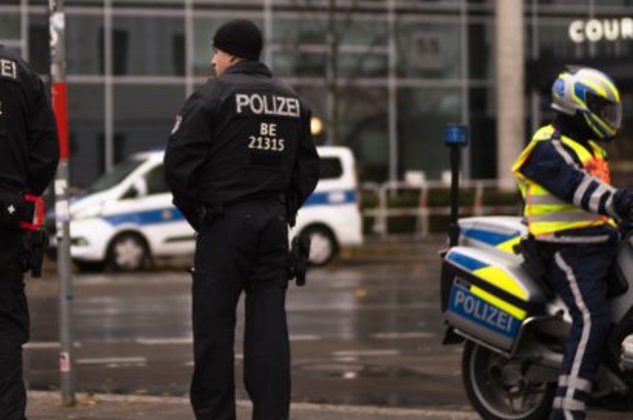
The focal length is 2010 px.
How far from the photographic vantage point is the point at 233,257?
909cm

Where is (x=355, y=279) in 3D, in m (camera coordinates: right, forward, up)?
(0.50, 26.74, -0.91)

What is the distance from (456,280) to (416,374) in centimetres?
402

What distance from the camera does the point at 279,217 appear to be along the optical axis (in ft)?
30.4

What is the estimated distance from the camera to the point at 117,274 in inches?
1091

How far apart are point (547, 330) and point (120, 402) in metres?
3.18

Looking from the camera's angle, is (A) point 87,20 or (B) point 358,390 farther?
(A) point 87,20

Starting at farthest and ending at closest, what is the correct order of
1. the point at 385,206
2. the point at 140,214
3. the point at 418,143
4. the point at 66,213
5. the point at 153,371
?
1. the point at 418,143
2. the point at 385,206
3. the point at 140,214
4. the point at 153,371
5. the point at 66,213

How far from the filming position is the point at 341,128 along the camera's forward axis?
41.6 m

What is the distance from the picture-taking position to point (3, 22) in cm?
3886

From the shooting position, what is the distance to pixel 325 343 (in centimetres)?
1706

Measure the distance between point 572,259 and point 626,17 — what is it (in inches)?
1368

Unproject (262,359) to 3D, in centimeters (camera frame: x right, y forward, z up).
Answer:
(-24, 908, -67)

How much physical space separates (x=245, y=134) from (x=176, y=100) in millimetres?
31224

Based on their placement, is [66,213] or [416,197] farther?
[416,197]

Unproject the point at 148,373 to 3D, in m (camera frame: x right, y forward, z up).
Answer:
(-1.21, 14.54, -1.18)

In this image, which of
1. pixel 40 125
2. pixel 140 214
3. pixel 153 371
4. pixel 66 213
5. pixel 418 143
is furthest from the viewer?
pixel 418 143

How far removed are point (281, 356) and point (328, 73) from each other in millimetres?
32011

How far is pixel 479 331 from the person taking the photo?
34.2 feet

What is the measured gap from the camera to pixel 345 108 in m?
41.8

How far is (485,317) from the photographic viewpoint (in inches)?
408

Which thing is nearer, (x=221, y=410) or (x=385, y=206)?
(x=221, y=410)

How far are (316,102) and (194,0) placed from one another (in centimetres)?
323
